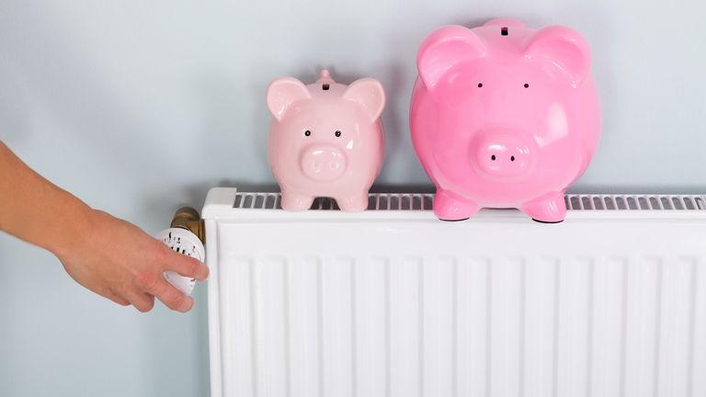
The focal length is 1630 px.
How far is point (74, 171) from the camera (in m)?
1.691
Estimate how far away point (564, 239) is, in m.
1.624
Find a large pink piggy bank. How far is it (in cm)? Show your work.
Location: (504, 117)
Opposite edges: (495, 207), (513, 21)
Size in the image = √((513 - 495)² + (207 - 21)²) = 187 px
Real size ≈ 17.0 cm
Depth = focal length × real size / size in the image = 1630 × 17.0 / 187 = 148.2 cm
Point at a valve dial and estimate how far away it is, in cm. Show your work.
Location: (184, 248)
Opposite edges: (179, 228), (187, 294)
Size in the image = √((187 - 179)² + (294 - 228)²) = 66 px
Real size ≈ 6.5 cm
Depth = focal length × real size / size in the image = 1630 × 6.5 / 66 = 160.5 cm
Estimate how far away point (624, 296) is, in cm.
164.1
